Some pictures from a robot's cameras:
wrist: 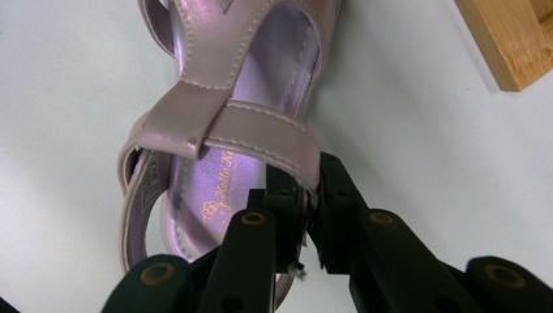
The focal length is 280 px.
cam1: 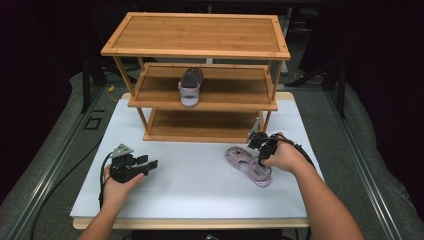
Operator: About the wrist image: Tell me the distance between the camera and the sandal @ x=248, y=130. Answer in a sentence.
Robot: The camera sees the sandal @ x=248, y=130 at a depth of 7.4 centimetres.
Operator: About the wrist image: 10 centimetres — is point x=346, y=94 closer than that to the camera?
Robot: No
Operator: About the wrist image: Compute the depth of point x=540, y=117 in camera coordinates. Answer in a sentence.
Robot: The camera sees point x=540, y=117 at a depth of 14.0 centimetres.
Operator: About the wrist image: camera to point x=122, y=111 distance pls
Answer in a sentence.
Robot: The scene depth at point x=122, y=111 is 13.1 centimetres.
